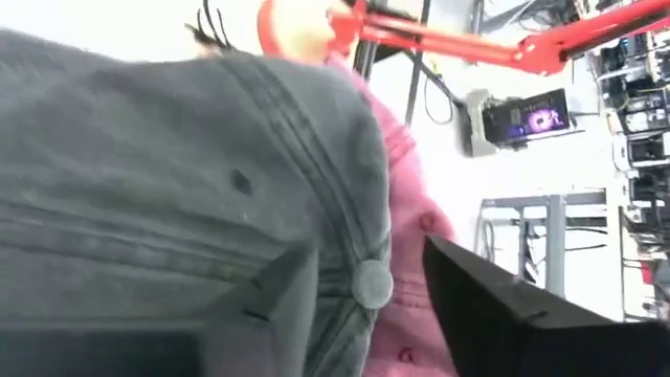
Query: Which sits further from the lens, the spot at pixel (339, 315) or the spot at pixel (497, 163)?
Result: The spot at pixel (497, 163).
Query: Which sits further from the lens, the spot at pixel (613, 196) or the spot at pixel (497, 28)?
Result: The spot at pixel (497, 28).
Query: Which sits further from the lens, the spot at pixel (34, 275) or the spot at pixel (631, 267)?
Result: The spot at pixel (631, 267).
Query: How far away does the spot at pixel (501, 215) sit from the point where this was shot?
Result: 2.63 metres.
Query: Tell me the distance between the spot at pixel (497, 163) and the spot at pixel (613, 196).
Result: 0.92 metres.
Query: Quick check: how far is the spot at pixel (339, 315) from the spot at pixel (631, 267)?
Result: 2.48 metres.
